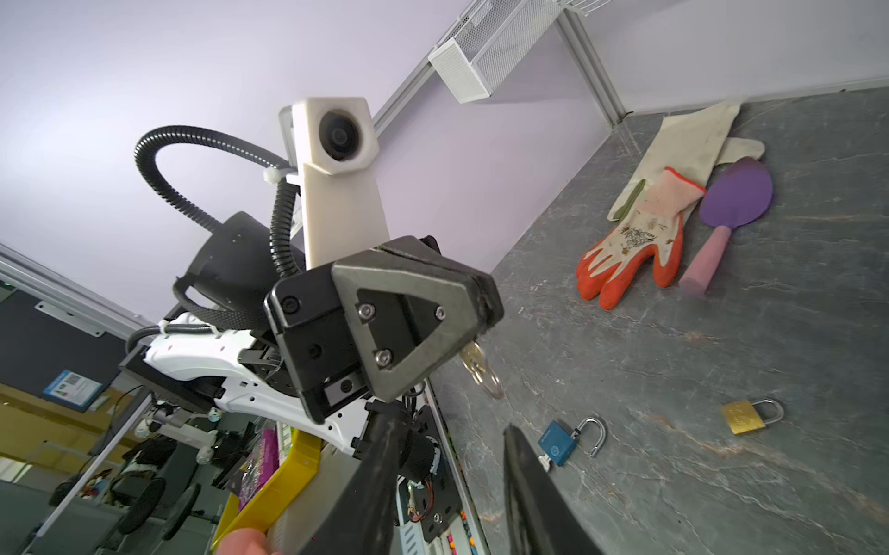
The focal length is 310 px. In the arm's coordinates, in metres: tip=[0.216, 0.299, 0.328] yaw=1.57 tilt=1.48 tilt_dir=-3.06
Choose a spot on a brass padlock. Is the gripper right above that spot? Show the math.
Brass padlock: pixel (751, 417)
Going straight down, the gripper lands: below the picture
Error right in the picture ≈ 0.090 m
Error up in the picture ≈ 0.108 m
Picture right, in the arm's axes = (cos(yaw), sin(yaw)) = (cos(1.57), sin(1.57)) = (0.001, 1.000)
Picture up, in the arm's axes = (-sin(yaw), cos(yaw)) = (-1.000, 0.001)
Move = error right · picture right + error up · picture up = 0.090 · (0.001, 1.000) + 0.108 · (-1.000, 0.001) = (-0.108, 0.090) m
Goal = tip + move = (0.216, 0.299) + (-0.108, 0.090) = (0.108, 0.389) m
Distance to move = √((-0.108)² + 0.090²) = 0.141 m
Lined up (within 0.02 m)? 0.141 ≥ 0.02, so no
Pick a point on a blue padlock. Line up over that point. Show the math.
Blue padlock: pixel (561, 442)
Going straight down, the gripper lands: below the picture
Error right in the picture ≈ -0.089 m
Error up in the picture ≈ 0.152 m
Picture right, in the arm's axes = (cos(yaw), sin(yaw)) = (cos(1.57), sin(1.57)) = (0.001, 1.000)
Picture up, in the arm's axes = (-sin(yaw), cos(yaw)) = (-1.000, 0.001)
Move = error right · picture right + error up · picture up = -0.089 · (0.001, 1.000) + 0.152 · (-1.000, 0.001) = (-0.152, -0.089) m
Goal = tip + move = (0.216, 0.299) + (-0.152, -0.089) = (0.064, 0.210) m
Distance to move = √((-0.152)² + (-0.089)²) = 0.176 m
Lined up to begin with (within 0.02 m)? 0.176 ≥ 0.02, so no
